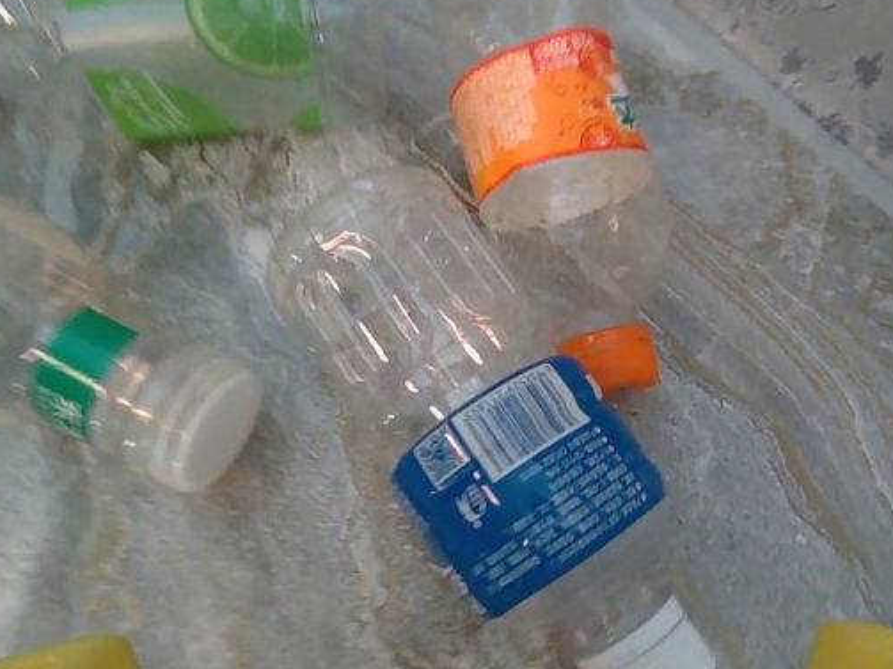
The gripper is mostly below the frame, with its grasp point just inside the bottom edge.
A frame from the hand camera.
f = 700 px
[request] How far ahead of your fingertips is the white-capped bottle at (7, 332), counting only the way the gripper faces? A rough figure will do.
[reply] Estimated 15 centimeters.
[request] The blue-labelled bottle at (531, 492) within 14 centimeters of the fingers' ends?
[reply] yep
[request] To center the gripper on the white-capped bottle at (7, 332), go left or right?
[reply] Left, judging by the image.
